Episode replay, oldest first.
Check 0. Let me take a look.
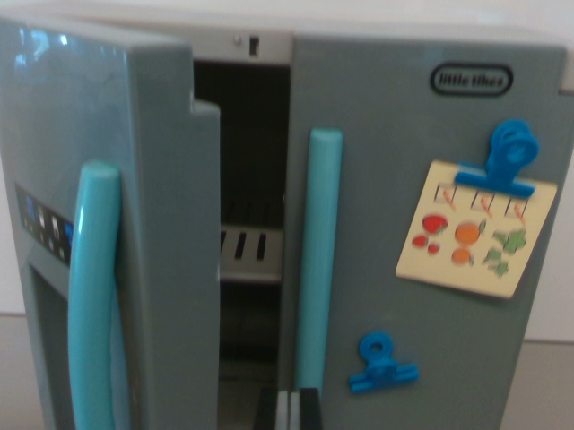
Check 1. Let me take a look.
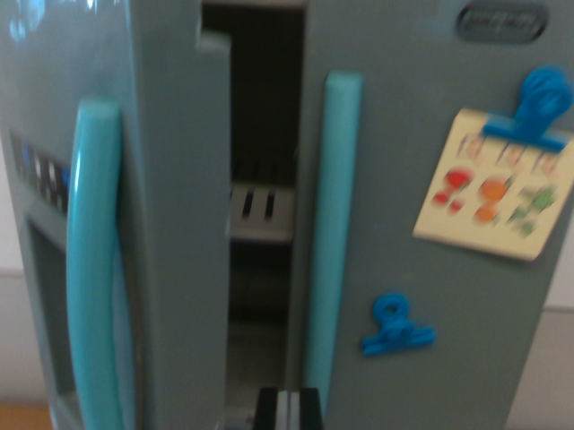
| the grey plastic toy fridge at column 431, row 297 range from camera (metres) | 0.359 |
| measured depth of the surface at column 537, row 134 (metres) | 0.317 |
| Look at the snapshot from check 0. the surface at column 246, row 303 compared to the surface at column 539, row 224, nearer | surface at column 539, row 224 |
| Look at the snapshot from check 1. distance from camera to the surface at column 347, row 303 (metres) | 0.358 |
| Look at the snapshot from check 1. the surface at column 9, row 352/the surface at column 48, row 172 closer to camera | surface at column 48, row 172 |
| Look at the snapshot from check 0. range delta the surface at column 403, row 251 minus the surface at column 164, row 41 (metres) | 0.126 |
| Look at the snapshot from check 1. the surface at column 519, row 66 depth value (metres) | 0.307 |
